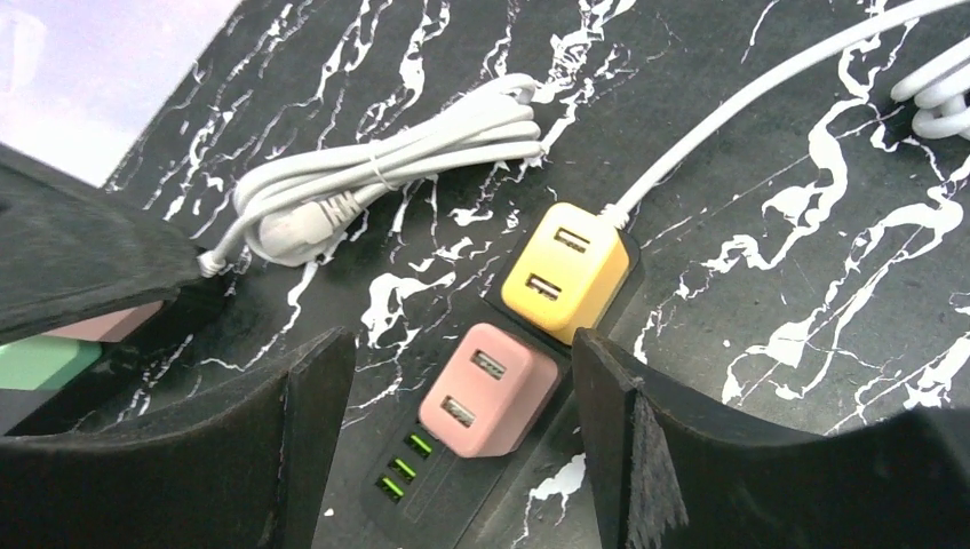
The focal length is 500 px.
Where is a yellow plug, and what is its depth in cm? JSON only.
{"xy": [571, 269], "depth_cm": 15.9}
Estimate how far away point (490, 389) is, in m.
0.158
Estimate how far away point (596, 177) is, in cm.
24.5
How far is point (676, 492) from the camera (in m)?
0.069
